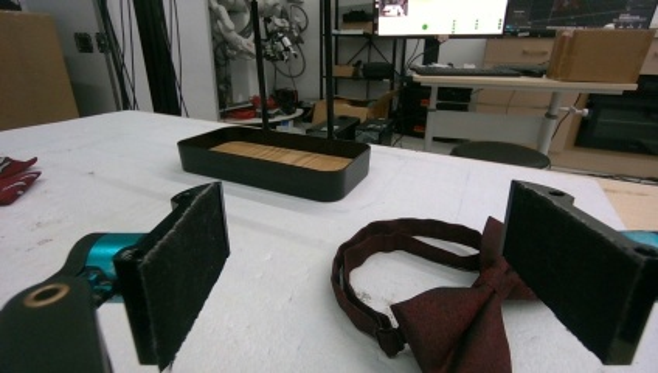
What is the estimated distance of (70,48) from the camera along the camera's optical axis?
194.7 cm

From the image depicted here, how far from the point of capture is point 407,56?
9.805ft

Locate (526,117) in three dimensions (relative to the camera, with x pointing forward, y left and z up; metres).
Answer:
(1.709, -1.009, 0.349)

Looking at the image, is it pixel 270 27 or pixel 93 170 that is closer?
pixel 93 170

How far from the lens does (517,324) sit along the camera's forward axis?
0.173 m

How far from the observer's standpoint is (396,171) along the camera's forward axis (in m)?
0.371

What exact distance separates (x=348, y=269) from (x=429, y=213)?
0.115 m

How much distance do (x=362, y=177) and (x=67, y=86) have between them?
6.470 ft

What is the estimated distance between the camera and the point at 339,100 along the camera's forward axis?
291.4 cm

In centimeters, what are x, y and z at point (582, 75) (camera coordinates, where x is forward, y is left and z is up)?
(122.7, -93.1, 40.5)

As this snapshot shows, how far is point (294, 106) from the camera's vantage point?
127.28 inches

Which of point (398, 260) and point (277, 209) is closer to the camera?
point (398, 260)

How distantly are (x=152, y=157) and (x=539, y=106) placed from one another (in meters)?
2.354

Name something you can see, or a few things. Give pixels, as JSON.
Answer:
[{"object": "dark red bow tie", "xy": [458, 319]}]

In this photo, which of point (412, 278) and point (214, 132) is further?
point (214, 132)

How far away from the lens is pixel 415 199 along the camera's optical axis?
30.8 centimetres

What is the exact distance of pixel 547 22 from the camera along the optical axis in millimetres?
1488

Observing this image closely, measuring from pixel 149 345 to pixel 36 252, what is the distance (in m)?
0.236
